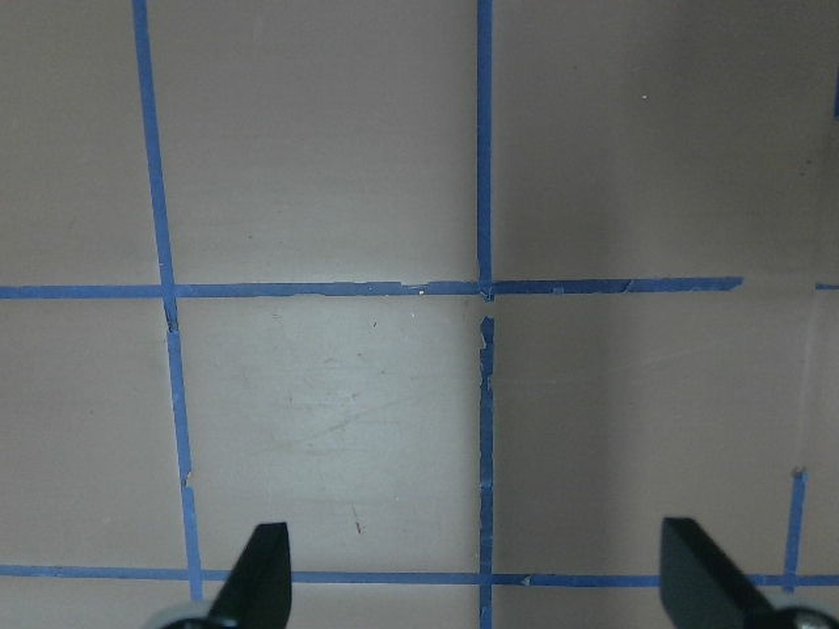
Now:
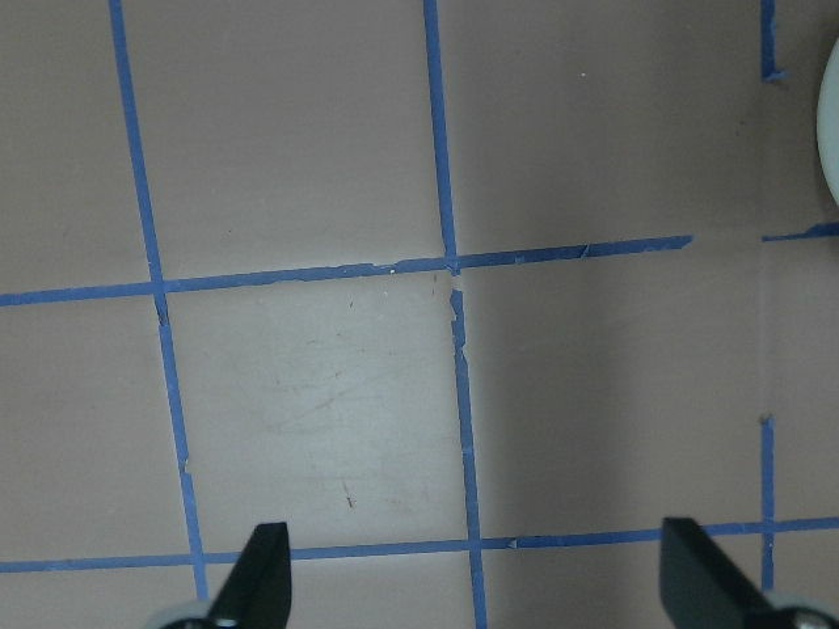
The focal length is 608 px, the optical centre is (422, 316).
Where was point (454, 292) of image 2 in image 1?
[485, 319]
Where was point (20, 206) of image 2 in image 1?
[22, 194]
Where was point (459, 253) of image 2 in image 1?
[494, 278]
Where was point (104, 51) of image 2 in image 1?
[123, 32]
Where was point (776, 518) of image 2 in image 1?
[799, 572]
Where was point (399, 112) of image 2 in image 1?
[441, 122]
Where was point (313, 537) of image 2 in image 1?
[318, 561]
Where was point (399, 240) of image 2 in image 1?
[431, 260]
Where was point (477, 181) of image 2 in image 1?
[520, 203]
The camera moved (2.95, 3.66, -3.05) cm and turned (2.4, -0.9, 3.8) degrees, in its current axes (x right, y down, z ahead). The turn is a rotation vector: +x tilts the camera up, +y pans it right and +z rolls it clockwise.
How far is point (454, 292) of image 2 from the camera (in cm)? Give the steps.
Match in image 1: (485, 319)
Lens distortion: small
Corrected for the turn = (485, 319) rotated by (-2.4, 0.9, -3.8) degrees = (496, 340)
Shift in y = 340 − 292 = 48 px
Pixels from centre = 340 − 316 = 24 px
Depth = (focal length × move down − pixels from centre × move ahead) ÷ shift = (608 × 3.66 − 24 × (-3.05)) ÷ 48 = (2225.28 − (-73.2)) ÷ 48 = 2298.48 ÷ 48 = 47.9 cm
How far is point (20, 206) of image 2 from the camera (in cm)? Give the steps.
Match in image 1: (22, 194)
Lens distortion: small
Corrected for the turn = (22, 194) rotated by (-2.4, 0.9, -3.8) degrees = (32, 247)
Shift in y = 247 − 206 = 41 px
Pixels from centre = 247 − 316 = -69 px
Depth = (focal length × move down − pixels from centre × move ahead) ÷ shift = (608 × 3.66 − (-69) × (-3.05)) ÷ 41 = (2225.28 − 210.45) ÷ 41 = 2014.83 ÷ 41 = 49.1 cm
